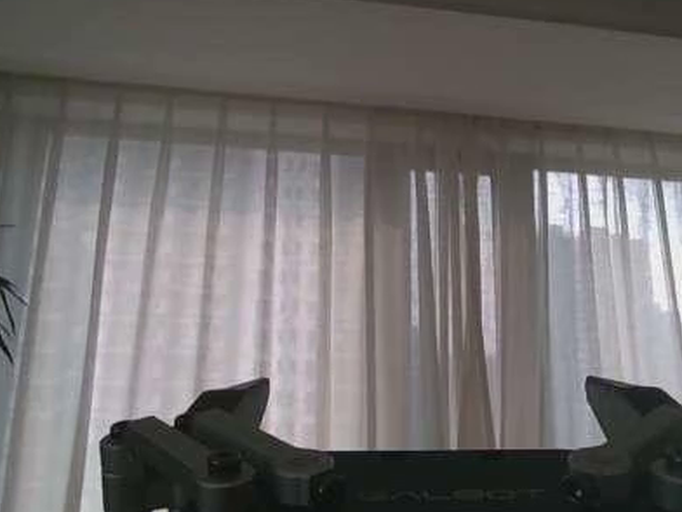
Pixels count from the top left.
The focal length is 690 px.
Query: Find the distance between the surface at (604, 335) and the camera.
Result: 2.64 m
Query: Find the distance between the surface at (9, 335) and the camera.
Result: 2.31 m
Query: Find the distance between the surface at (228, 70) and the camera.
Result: 2.31 m
